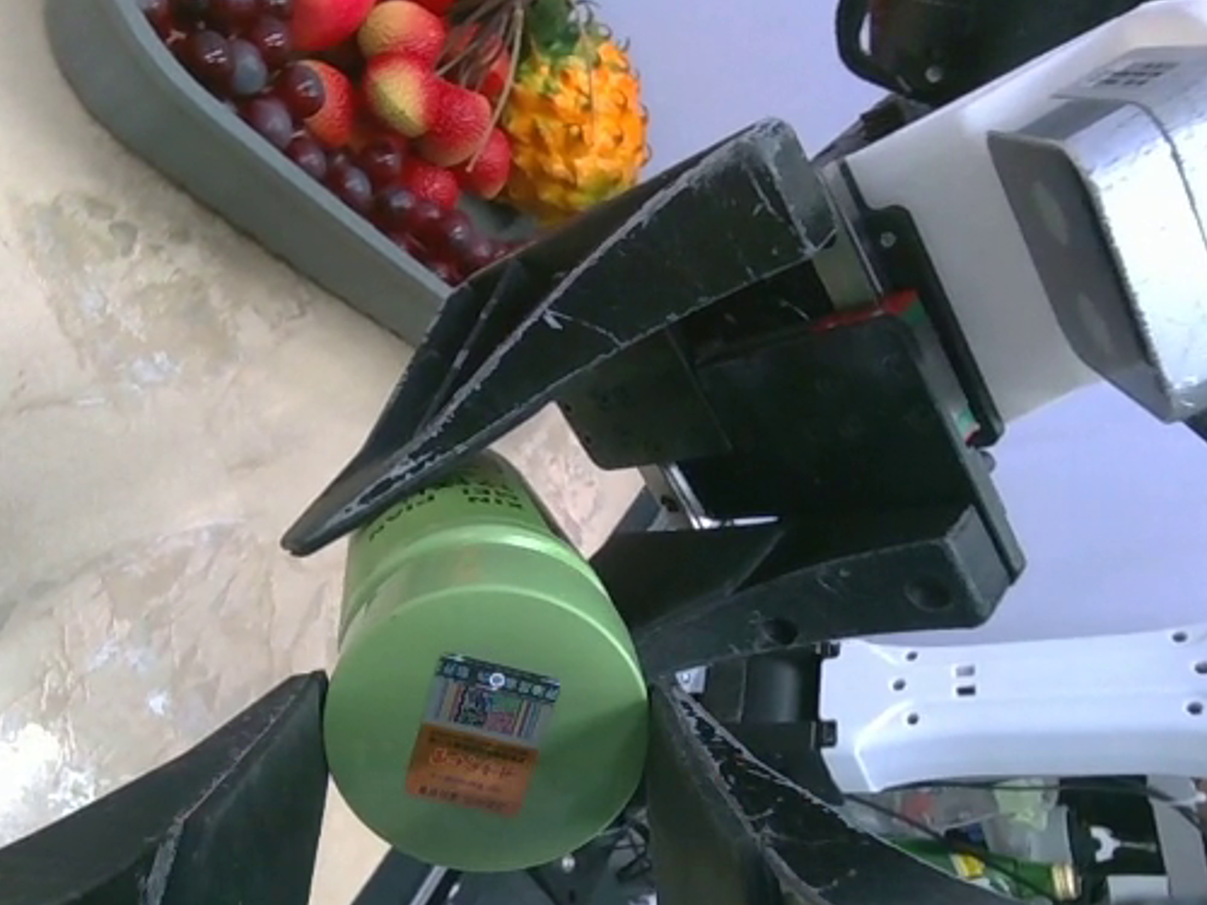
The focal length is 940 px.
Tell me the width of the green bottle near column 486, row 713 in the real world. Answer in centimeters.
The green bottle near column 486, row 713 is roughly 4.8 centimeters across.

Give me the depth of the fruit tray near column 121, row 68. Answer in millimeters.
Along the camera's viewing axis, the fruit tray near column 121, row 68 is 328 millimeters out.

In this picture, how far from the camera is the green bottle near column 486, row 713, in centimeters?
From where the picture was taken, the green bottle near column 486, row 713 is about 13.8 centimeters away.

